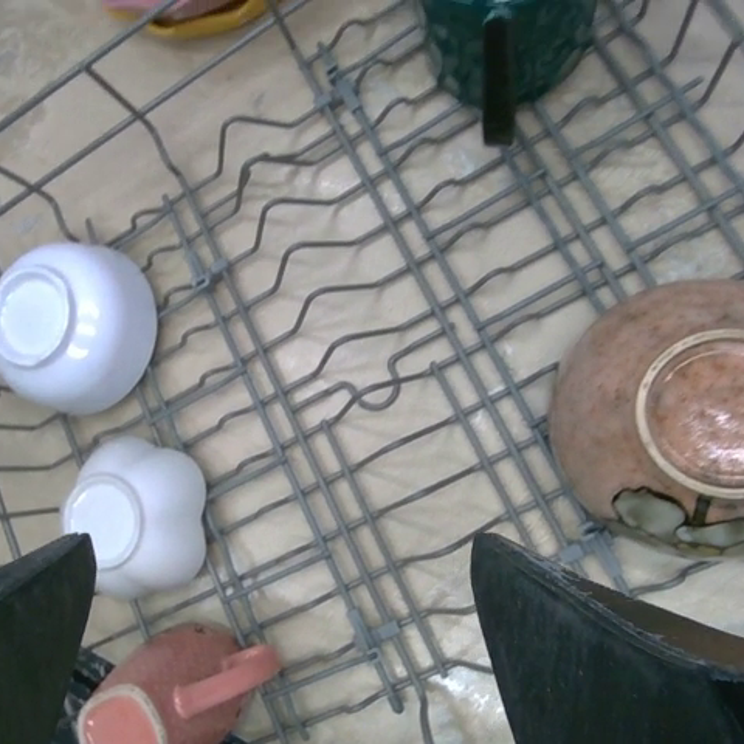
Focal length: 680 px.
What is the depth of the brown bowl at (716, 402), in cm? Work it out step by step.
Actual size ≈ 11.3 cm
Edge pixels: (714, 281), (714, 555)
Apparent size = 555 − 281 = 274 px
Depth = focal length × actual size / apparent size = 680 × 11.3 / 274 = 28.0 cm
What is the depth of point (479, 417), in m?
0.361
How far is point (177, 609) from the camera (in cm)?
41.0
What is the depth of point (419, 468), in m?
0.370
